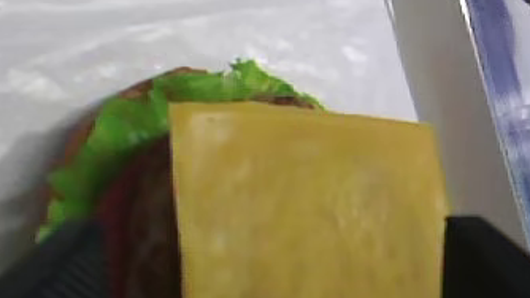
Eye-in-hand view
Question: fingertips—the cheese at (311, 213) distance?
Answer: 51mm

